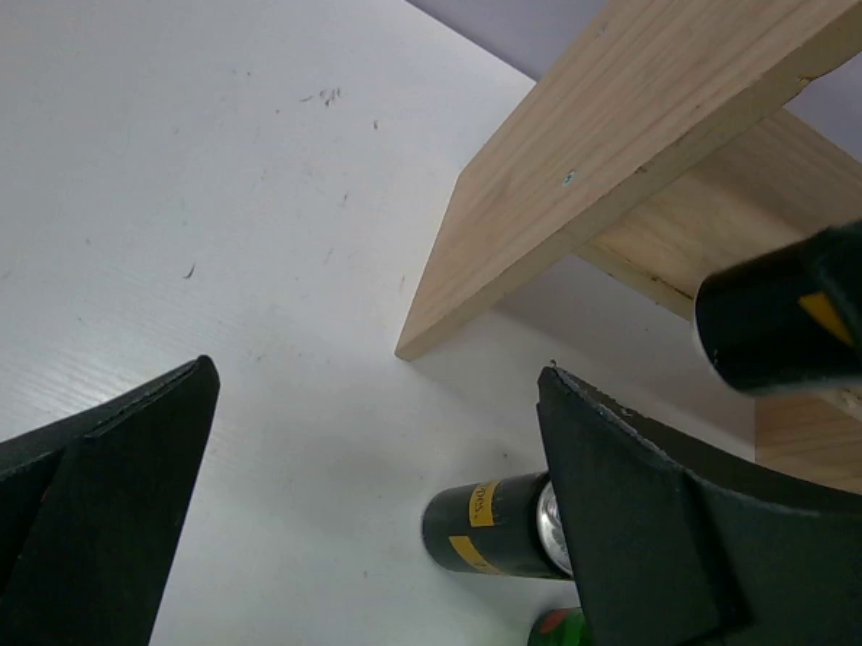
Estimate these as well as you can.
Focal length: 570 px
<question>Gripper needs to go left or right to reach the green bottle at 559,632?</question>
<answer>Confirmed: right.</answer>
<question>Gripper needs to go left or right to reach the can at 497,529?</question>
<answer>Confirmed: right.</answer>
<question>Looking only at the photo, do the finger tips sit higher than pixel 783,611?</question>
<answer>Yes.</answer>
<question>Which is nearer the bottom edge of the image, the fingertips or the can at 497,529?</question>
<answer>The can at 497,529 is closer to the bottom edge than the fingertips.</answer>
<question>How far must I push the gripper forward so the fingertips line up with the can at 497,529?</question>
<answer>About 0.024 m along the axis.</answer>
